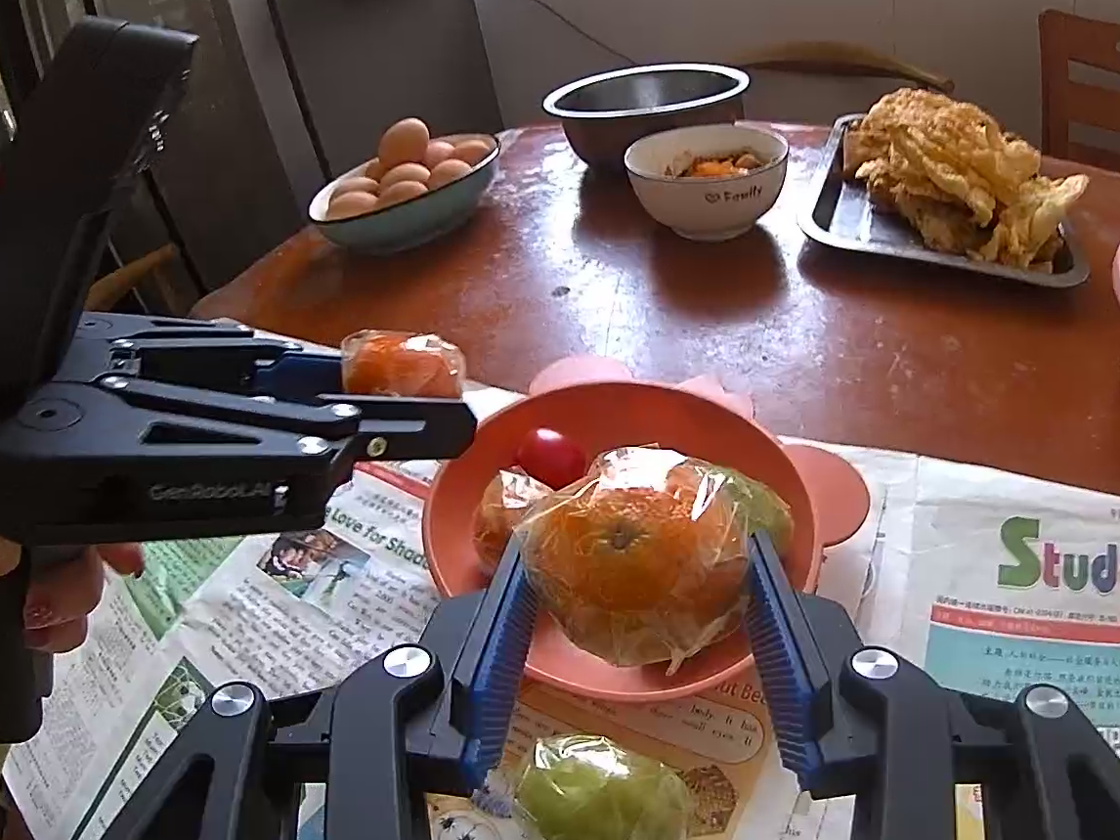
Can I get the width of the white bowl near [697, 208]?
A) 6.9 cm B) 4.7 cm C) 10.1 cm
C
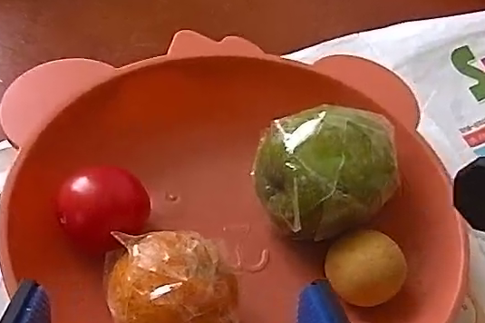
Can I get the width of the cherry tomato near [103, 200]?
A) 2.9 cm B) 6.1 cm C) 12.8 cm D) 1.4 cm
A
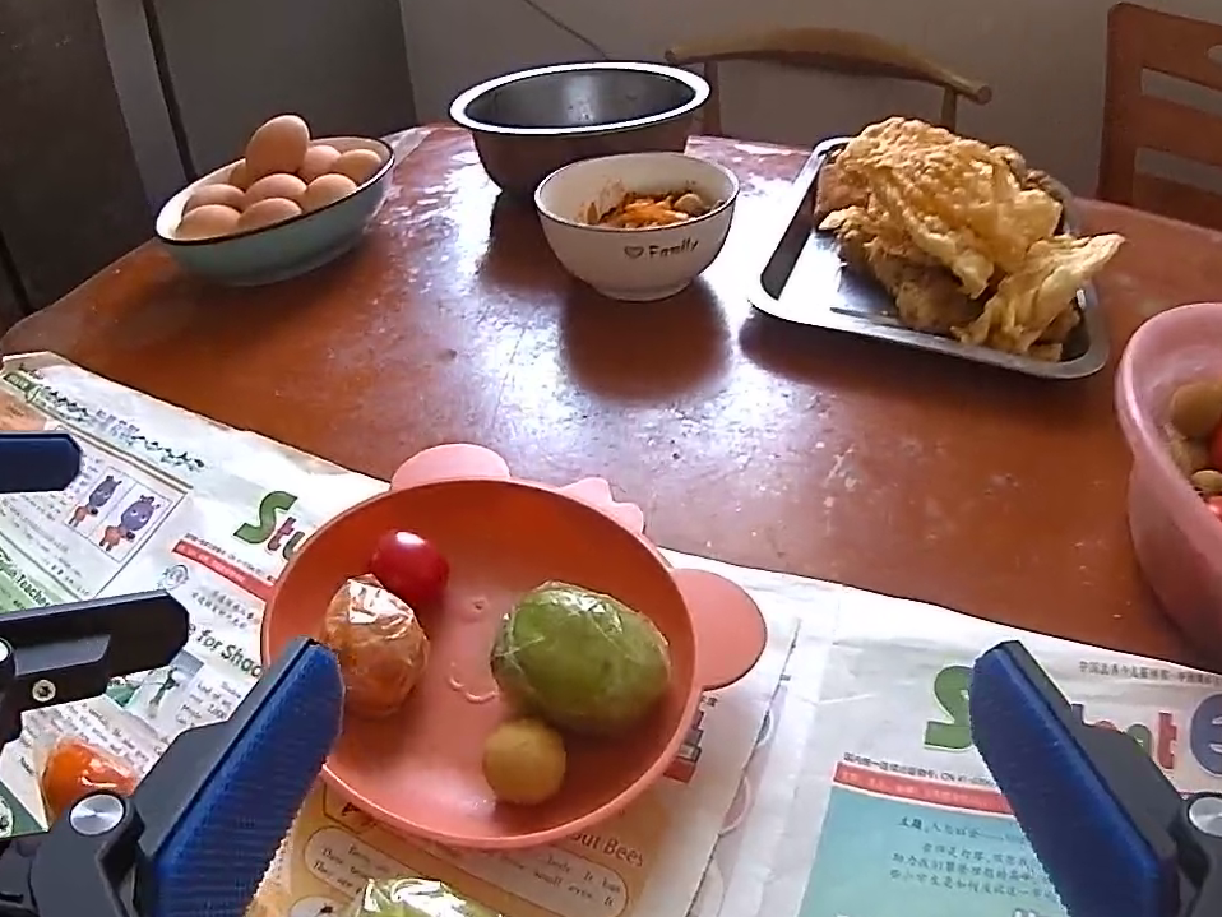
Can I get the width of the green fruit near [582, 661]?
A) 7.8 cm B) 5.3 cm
B
